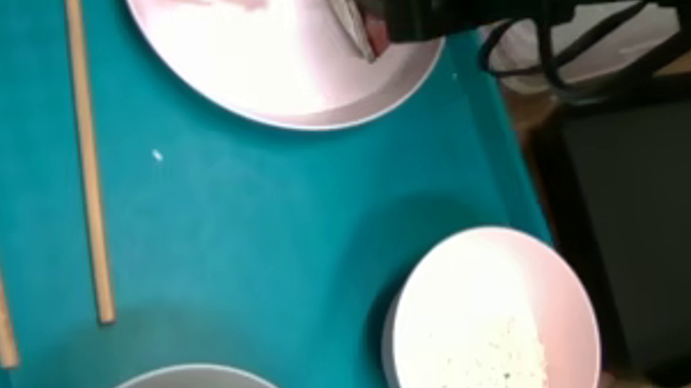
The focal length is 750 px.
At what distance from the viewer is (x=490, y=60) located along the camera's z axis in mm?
463

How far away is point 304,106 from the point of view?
0.414m

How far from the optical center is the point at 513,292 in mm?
413

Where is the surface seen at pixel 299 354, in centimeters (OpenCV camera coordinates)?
(-2.2, 8.2, 38.8)

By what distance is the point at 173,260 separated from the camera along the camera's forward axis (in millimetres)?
381

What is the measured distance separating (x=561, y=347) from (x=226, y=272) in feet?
0.614

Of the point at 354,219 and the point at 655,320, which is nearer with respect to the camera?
the point at 354,219

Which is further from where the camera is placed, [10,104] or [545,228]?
[545,228]

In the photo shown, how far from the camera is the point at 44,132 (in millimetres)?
377

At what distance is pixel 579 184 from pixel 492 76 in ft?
0.284

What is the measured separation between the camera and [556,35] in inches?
16.91

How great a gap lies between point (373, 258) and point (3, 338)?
0.590 ft

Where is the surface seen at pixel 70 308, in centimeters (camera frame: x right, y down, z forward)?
(-12.5, 5.3, 36.1)

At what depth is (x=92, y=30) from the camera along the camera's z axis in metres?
0.396

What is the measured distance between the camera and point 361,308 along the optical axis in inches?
15.90

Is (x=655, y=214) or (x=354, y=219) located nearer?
(x=354, y=219)

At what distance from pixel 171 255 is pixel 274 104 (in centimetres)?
9.6

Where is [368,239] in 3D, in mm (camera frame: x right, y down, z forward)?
(14, 25, 415)

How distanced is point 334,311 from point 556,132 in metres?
0.170

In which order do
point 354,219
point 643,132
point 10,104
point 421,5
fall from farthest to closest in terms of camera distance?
point 643,132 > point 354,219 > point 10,104 > point 421,5

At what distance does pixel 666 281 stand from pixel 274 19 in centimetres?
29.7

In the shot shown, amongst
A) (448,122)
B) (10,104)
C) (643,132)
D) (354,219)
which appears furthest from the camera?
(643,132)

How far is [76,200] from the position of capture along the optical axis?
374mm
